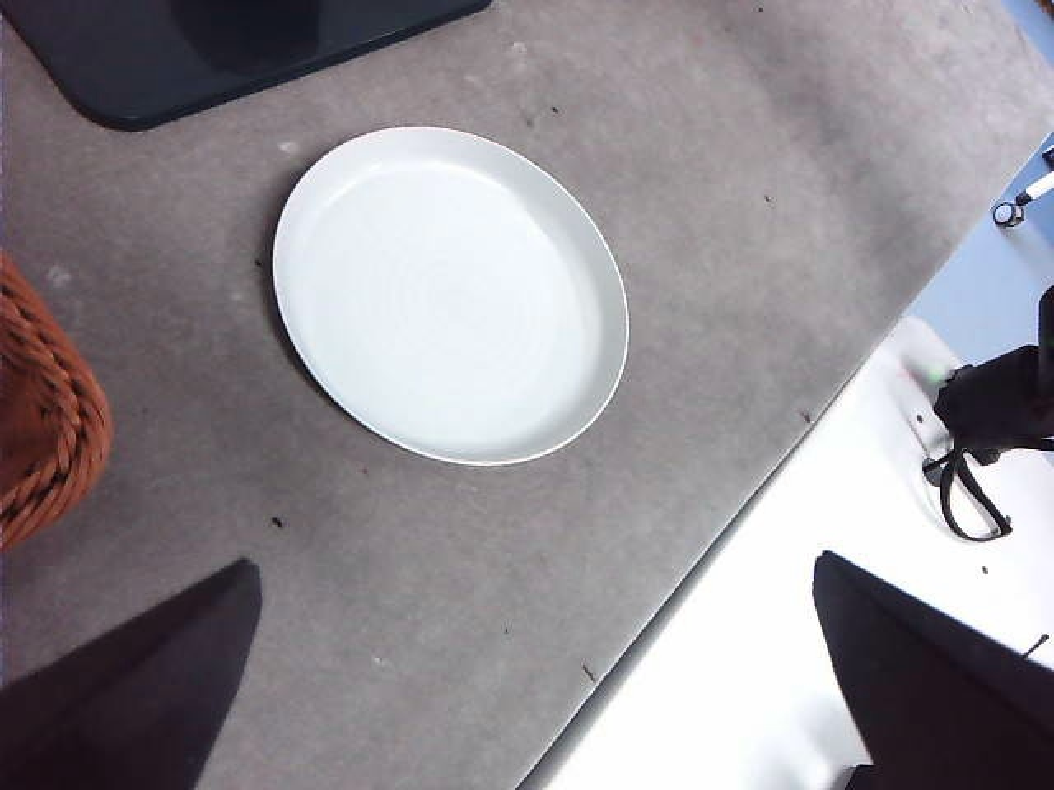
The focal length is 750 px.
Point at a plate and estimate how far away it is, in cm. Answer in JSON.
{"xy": [448, 295], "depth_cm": 38.8}
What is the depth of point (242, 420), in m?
0.327
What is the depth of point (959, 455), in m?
0.525
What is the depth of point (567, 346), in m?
0.409
